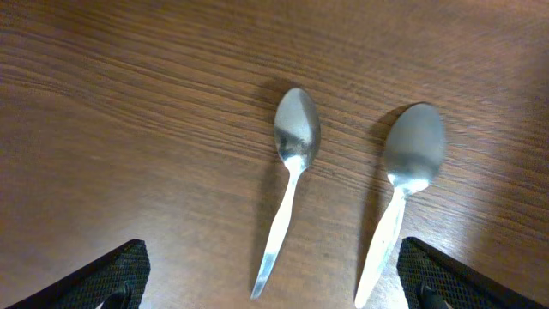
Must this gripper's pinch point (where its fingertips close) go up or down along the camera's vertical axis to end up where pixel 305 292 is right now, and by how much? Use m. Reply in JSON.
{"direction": "down", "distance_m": 0.057}

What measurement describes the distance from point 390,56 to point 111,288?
0.482 ft

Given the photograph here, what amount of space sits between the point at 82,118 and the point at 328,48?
0.487ft

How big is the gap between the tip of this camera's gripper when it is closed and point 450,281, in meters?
0.05

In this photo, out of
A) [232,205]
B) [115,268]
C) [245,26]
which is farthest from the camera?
[232,205]

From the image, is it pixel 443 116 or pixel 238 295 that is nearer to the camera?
pixel 443 116

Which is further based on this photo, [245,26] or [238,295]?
[238,295]

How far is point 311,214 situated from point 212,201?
0.199ft

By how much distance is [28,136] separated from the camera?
0.17 m

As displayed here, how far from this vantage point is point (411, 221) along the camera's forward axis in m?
0.16

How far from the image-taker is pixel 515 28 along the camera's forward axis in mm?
129

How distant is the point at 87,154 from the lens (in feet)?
0.56

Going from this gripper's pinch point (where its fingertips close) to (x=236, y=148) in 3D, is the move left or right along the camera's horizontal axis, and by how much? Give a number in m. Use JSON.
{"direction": "left", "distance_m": 0.021}

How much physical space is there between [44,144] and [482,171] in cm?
25.9

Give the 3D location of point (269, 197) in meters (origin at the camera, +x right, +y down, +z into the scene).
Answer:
(-0.003, 0.025, 0.166)

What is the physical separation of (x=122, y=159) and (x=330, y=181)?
12.6 centimetres

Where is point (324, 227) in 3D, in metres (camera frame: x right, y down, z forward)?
(0.030, 0.044, 0.167)

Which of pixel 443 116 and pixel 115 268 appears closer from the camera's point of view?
pixel 115 268

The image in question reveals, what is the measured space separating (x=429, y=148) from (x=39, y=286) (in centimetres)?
28.4

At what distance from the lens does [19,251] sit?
0.20 metres

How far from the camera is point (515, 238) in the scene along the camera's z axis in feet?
0.51

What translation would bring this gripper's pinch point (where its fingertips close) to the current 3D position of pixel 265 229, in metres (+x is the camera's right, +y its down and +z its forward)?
(-0.005, 0.012, 0.077)

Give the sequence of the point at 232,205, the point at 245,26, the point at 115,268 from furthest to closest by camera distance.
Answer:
1. the point at 232,205
2. the point at 245,26
3. the point at 115,268

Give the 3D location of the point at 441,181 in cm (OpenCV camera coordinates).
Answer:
(9.1, 1.4, 15.2)

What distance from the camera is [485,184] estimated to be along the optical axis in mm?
150

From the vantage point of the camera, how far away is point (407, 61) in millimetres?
137

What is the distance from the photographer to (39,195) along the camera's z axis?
185mm
